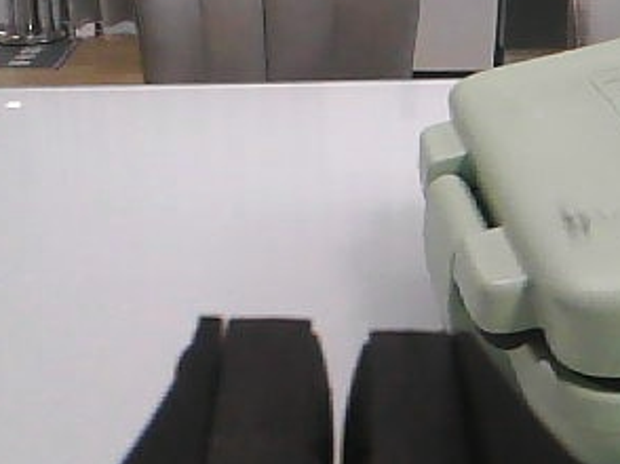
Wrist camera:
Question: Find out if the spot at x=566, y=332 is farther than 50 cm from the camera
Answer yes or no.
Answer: No.

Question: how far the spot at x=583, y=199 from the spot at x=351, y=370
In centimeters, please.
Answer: 14 cm.

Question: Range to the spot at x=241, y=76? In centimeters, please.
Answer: 175 cm.

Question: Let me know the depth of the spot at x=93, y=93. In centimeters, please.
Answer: 88 cm.

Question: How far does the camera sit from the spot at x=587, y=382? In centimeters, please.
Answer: 37 cm.

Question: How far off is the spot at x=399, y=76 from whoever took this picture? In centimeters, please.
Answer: 173 cm.

